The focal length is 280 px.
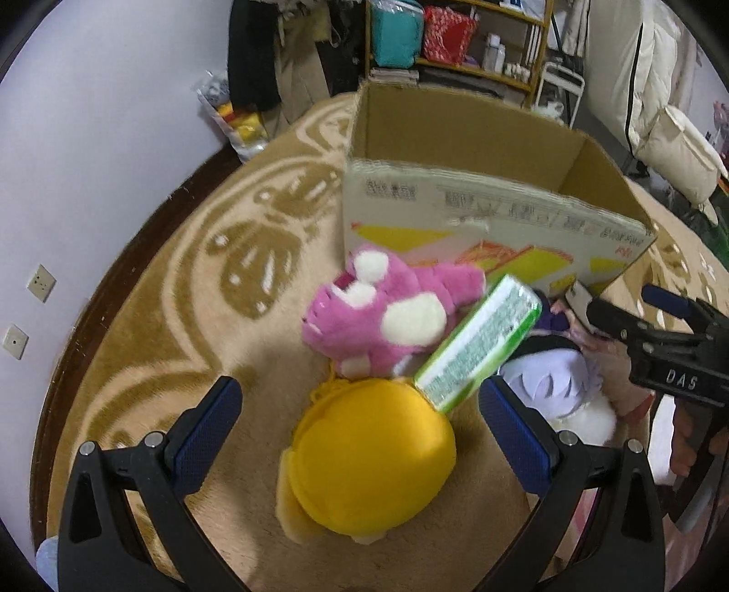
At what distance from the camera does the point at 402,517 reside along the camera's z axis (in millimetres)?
96

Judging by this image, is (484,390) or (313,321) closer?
(484,390)

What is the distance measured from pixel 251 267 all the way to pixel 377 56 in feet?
3.460

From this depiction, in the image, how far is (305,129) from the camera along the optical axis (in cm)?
39.6

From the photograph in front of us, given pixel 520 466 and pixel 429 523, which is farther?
pixel 429 523

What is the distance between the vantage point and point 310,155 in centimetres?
33.4

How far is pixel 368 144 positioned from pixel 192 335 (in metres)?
0.236

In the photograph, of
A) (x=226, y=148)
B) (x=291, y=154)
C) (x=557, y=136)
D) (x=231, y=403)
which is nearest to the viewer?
(x=231, y=403)

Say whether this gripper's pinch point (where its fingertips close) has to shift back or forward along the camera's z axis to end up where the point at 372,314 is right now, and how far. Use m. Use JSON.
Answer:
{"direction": "forward", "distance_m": 0.024}

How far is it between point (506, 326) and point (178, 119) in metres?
1.185

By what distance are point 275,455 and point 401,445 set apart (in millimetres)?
82

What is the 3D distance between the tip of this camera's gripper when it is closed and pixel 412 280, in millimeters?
62

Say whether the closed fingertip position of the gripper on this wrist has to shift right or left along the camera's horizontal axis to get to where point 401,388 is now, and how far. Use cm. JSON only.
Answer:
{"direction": "right", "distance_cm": 2.1}

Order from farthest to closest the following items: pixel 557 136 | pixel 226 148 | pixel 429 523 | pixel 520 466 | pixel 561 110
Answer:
pixel 226 148
pixel 561 110
pixel 557 136
pixel 429 523
pixel 520 466

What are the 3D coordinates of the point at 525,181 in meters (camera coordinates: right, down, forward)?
(0.189, -0.134, 0.263)

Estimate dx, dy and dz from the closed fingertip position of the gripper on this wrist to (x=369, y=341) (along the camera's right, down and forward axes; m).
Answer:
(0.005, -0.010, 0.026)

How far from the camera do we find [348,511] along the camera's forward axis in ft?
0.309

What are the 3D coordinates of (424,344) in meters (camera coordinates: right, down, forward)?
(0.040, 0.029, 0.169)

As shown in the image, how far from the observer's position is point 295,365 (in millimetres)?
179

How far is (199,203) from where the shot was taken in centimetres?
100.8

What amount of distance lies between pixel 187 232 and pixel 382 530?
0.317m

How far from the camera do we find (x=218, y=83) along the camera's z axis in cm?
71.8

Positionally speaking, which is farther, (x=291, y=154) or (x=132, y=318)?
(x=291, y=154)

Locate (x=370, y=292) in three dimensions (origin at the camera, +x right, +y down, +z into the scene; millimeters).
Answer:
(5, -3, 154)

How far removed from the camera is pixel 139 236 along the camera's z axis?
0.769 meters

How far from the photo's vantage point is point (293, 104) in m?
0.907
